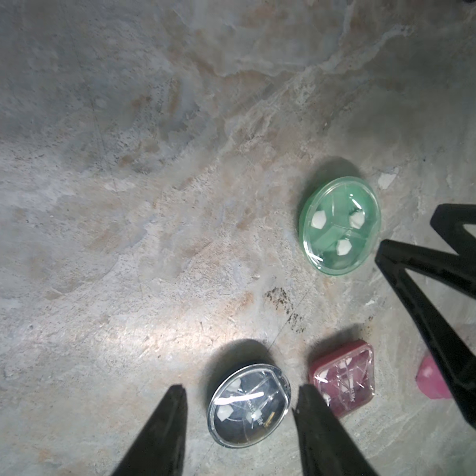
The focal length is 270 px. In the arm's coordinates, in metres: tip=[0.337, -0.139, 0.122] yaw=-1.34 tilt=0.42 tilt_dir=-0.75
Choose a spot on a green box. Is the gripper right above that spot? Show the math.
Green box: at (338, 224)
Spot straight below the gripper: (187, 278)
Gap right in the image ≈ 0.132 m
Gap up in the image ≈ 0.031 m
Image right, in the arm's axes = (cos(yaw), sin(yaw)) = (cos(-1.34), sin(-1.34)) = (0.229, -0.973)
Image up, in the arm's axes = (-sin(yaw), cos(yaw)) = (0.973, 0.229)
Move = gap right × image right + gap up × image up = 0.132 × (0.229, -0.973) + 0.031 × (0.973, 0.229) = (0.060, -0.121) m
Goal = tip + move = (0.337, -0.139) + (0.060, -0.121) = (0.397, -0.260) m
Length of the move = √(0.060² + (-0.121)²) = 0.135 m
Lined up (within 0.02 m)? 0.135 ≥ 0.02, so no
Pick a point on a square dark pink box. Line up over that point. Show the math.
Square dark pink box: at (344, 376)
Spot straight below the gripper: (187, 278)
Gap right in the image ≈ 0.140 m
Gap up in the image ≈ -0.106 m
Image right, in the arm's axes = (cos(yaw), sin(yaw)) = (cos(-1.34), sin(-1.34)) = (0.229, -0.973)
Image up, in the arm's axes = (-sin(yaw), cos(yaw)) = (0.973, 0.229)
Move = gap right × image right + gap up × image up = 0.140 × (0.229, -0.973) + (-0.106) × (0.973, 0.229) = (-0.071, -0.160) m
Goal = tip + move = (0.337, -0.139) + (-0.071, -0.160) = (0.266, -0.299) m
Length of the move = √((-0.071)² + (-0.160)²) = 0.175 m
Lined up before moving (within 0.02 m)? 0.175 ≥ 0.02, so no
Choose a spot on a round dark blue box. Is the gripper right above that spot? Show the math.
Round dark blue box: at (248, 405)
Spot straight below the gripper: (187, 278)
Gap right in the image ≈ 0.045 m
Gap up in the image ≈ -0.112 m
Image right, in the arm's axes = (cos(yaw), sin(yaw)) = (cos(-1.34), sin(-1.34)) = (0.229, -0.973)
Image up, in the arm's axes = (-sin(yaw), cos(yaw)) = (0.973, 0.229)
Move = gap right × image right + gap up × image up = 0.045 × (0.229, -0.973) + (-0.112) × (0.973, 0.229) = (-0.099, -0.069) m
Goal = tip + move = (0.337, -0.139) + (-0.099, -0.069) = (0.238, -0.208) m
Length of the move = √((-0.099)² + (-0.069)²) = 0.121 m
Lined up (within 0.02 m)? 0.121 ≥ 0.02, so no
